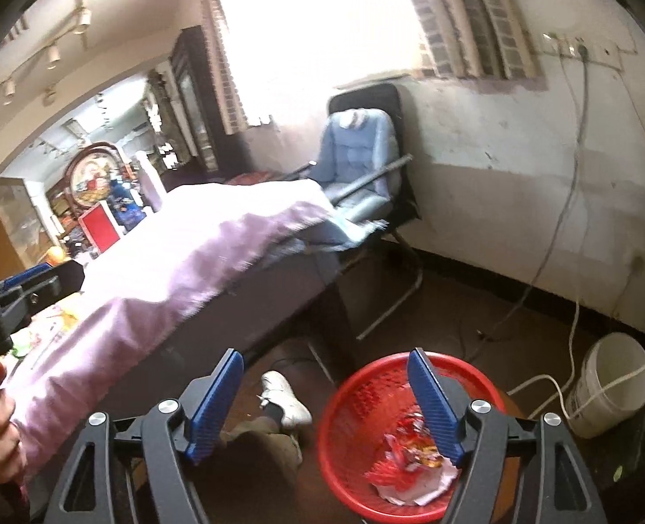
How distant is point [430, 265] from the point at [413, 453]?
Close to 40.9 inches.
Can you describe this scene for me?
A gripper with two dark, blue-padded jaws is held near the floor of a room, beside a table draped in shiny light purple cloth. A basket holding crumpled wrappers and paper sits near the jaws, and a padded chair stands by the wall. Cables hang down the wall, and a mirror on the left reflects part of the room.
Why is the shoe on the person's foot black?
It isn't black; the shoe is white.
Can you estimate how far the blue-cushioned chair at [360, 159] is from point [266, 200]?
Roughly 31.2 inches.
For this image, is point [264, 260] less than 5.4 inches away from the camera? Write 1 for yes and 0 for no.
0
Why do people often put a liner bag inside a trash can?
A liner keeps the can clean and makes the trash easier to carry out.
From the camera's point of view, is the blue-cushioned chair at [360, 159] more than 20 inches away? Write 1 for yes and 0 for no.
1
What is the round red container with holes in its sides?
It is a plastic basket being used to hold rubbish.
